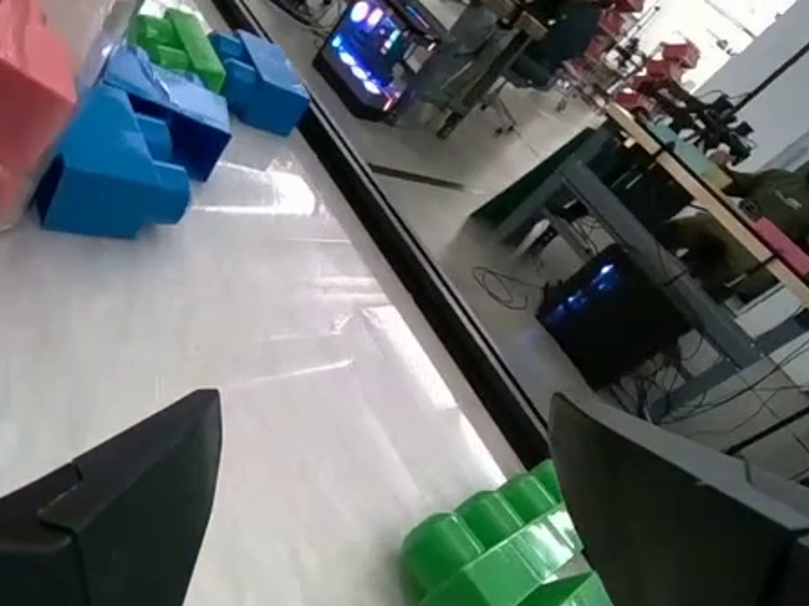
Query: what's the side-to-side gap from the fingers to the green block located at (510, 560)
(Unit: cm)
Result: 5.5 centimetres right
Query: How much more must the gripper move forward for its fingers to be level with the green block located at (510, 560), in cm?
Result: Approx. 7.0 centimetres
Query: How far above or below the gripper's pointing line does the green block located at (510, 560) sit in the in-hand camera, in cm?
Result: 9.9 centimetres down
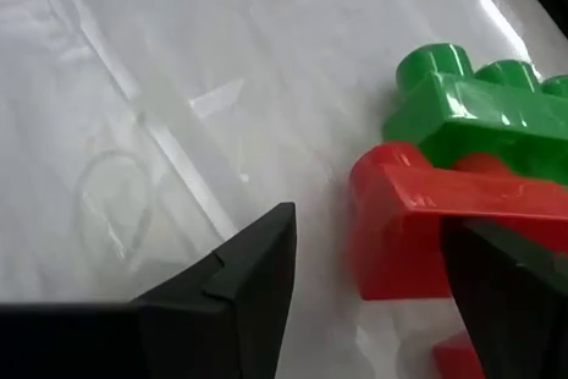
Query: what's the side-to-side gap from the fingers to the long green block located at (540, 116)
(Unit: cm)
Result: 6.1 centimetres right
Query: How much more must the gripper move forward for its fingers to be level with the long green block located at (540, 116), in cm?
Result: Approx. 3.6 centimetres
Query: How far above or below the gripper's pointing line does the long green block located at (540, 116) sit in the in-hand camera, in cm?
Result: 2.2 centimetres up
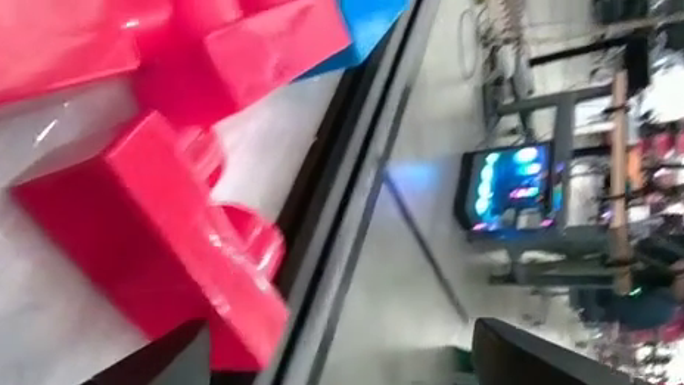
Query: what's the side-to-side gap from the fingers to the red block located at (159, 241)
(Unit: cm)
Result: 3.9 centimetres left
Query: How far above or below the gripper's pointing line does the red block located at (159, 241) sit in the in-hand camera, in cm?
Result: 2.3 centimetres up
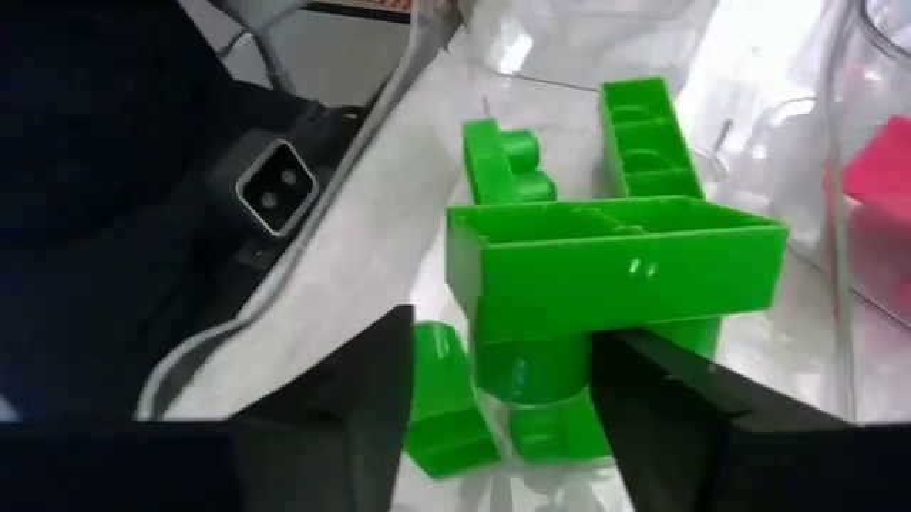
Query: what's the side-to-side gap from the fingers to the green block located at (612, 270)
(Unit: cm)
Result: 1.8 centimetres right
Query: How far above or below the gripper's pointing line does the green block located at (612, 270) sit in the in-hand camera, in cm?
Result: 2.4 centimetres up
